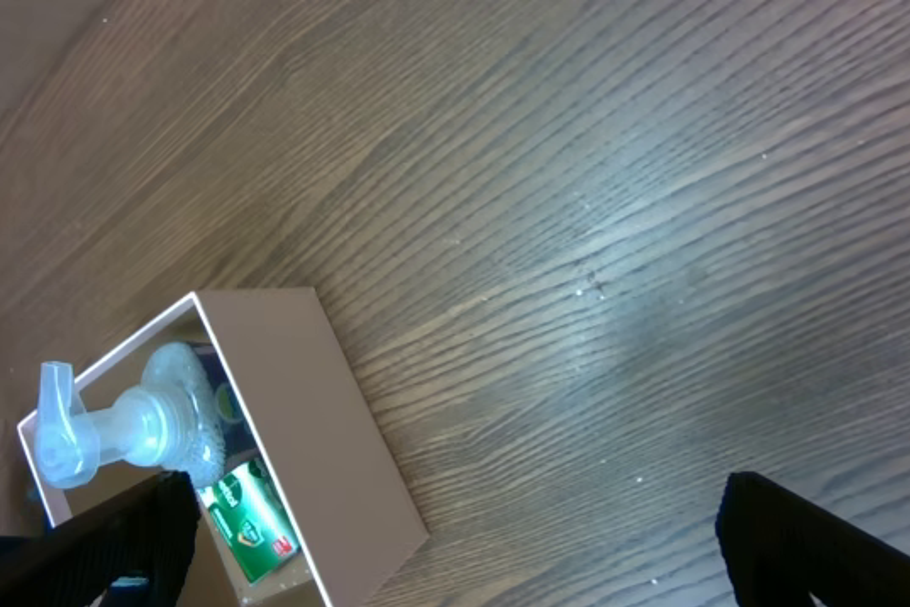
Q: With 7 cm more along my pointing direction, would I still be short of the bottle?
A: yes
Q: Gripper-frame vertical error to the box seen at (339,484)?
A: 15.0 cm down
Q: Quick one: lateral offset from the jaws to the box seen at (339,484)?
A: 6.3 cm to the left
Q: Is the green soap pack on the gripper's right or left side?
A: left
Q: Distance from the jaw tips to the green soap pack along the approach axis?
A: 22.2 cm
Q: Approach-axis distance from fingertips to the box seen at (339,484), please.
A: 16.7 cm
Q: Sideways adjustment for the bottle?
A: 14.9 cm to the left
